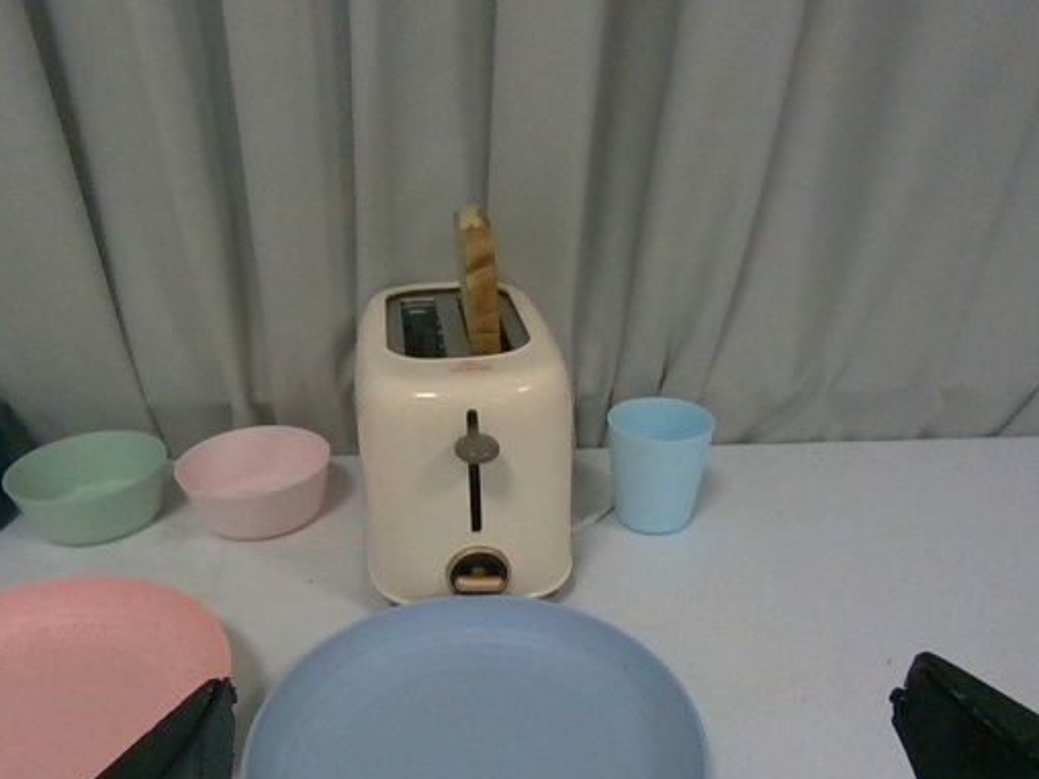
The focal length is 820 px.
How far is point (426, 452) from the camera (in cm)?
46.5
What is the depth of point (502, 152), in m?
0.565
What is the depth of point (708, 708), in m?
0.454
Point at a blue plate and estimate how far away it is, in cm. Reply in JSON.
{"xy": [477, 771], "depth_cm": 41.1}
